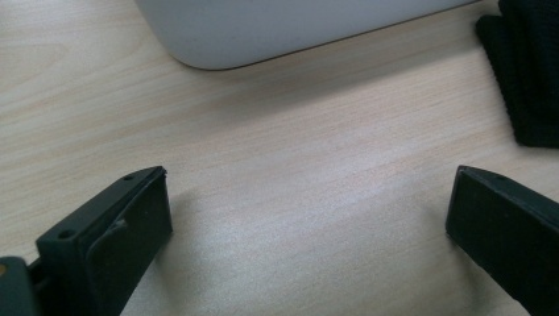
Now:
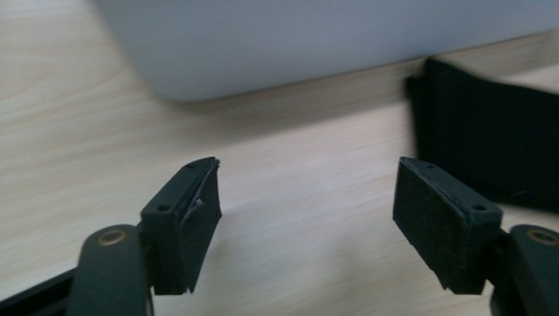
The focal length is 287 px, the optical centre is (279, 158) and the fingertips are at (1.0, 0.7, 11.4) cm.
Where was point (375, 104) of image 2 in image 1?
[444, 54]
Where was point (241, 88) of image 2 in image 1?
[286, 46]
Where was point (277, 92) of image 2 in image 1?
[325, 50]
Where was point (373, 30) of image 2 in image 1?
out of view
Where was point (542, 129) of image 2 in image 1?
out of view
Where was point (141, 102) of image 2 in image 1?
[169, 74]
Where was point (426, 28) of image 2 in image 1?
out of view
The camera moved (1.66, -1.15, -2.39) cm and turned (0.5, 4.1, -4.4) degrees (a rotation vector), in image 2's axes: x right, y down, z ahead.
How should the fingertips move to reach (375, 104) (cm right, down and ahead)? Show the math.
In image 1: (444, 54)
Lens distortion: small
With the camera's turn undone = (444, 54) rotated by (-0.5, -4.1, 4.4) degrees = (424, 72)
Shift in x = 424 − 375 = 49 px
Pixels from centre = 424 − 279 = 145 px
Depth = (focal length × move right − pixels from centre × move ahead) ÷ shift = (287 × 1.66 − 145 × (-2.39)) ÷ 49 = (476.42 − (-346.55)) ÷ 49 = 822.97 ÷ 49 = 16.8 cm
Right of the camera = (x − centre x) × depth ÷ focal length = (375 − 279) × 16.8 ÷ 287 = 5.6 cm
Down from the camera = (y − centre y) × depth ÷ focal length = (104 − 158) × 16.8 ÷ 287 = -3.2 cm
Offset = (right, down, depth) − fingertips = (5.6, -3.2, 16.8) − (1.0, 0.7, 11.4) = (4.6, -3.9, 5.4) cm
Between the fingers? no
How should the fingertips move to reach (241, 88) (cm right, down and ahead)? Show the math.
In image 1: (286, 46)
Lens distortion: small
With the camera's turn undone = (286, 46) rotated by (-0.5, -4.1, 4.4) degrees = (274, 49)
Shift in y = 49 − 88 = -39 px
Pixels from centre = 49 − 158 = -109 px
Depth = (focal length × move down − pixels from centre × move ahead) ÷ shift = (287 × (-1.15) − (-109) × (-2.39)) ÷ (-39) = (-330.05 − 260.51) ÷ (-39) = -590.56 ÷ (-39) = 15.1 cm
Right of the camera = (x − centre x) × depth ÷ focal length = (241 − 279) × 15.1 ÷ 287 = -2.0 cm
Down from the camera = (y − centre y) × depth ÷ focal length = (88 − 158) × 15.1 ÷ 287 = -3.7 cm
Offset = (right, down, depth) − fingertips = (-2.0, -3.7, 15.1) − (1.0, 0.7, 11.4) = (-3.0, -4.4, 3.7) cm
Between the fingers? no
